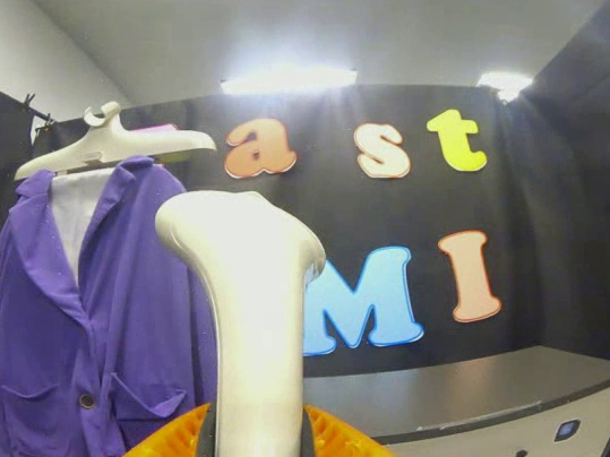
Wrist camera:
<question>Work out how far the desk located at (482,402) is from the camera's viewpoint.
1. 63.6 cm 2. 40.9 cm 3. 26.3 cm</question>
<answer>2. 40.9 cm</answer>
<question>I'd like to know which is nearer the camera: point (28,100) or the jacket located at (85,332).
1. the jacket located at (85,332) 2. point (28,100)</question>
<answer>1. the jacket located at (85,332)</answer>
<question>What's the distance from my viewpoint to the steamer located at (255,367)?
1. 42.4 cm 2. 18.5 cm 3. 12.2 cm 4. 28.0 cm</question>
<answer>3. 12.2 cm</answer>
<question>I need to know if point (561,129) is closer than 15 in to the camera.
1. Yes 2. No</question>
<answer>2. No</answer>
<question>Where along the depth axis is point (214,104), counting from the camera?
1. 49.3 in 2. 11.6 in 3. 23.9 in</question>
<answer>1. 49.3 in</answer>
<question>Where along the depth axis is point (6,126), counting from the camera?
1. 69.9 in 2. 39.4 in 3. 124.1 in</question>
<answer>2. 39.4 in</answer>
